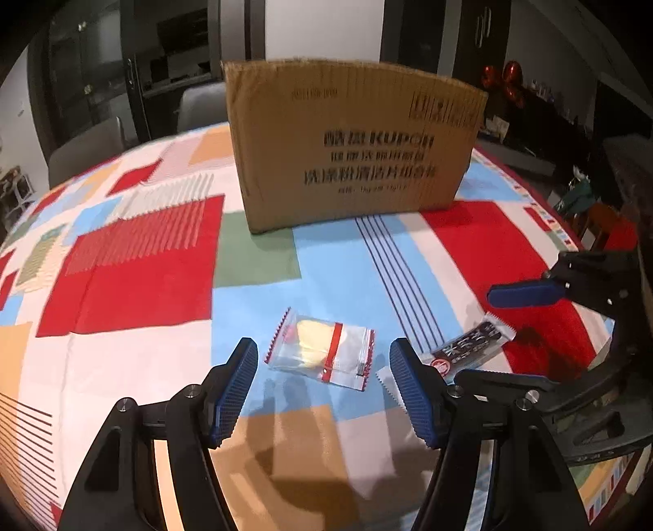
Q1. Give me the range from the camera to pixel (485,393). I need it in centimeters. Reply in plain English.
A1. That's 9.8 cm.

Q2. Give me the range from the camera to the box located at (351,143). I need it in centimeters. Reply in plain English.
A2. That's 17.8 cm.

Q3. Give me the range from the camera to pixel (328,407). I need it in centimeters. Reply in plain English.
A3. That's 13.6 cm.

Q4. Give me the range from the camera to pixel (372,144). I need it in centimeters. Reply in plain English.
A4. That's 18.2 cm.

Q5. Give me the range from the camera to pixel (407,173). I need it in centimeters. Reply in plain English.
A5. That's 21.4 cm.

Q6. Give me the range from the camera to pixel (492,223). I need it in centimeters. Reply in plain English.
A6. That's 26.6 cm.

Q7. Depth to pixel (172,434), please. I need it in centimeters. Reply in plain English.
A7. Roughly 5.3 cm.

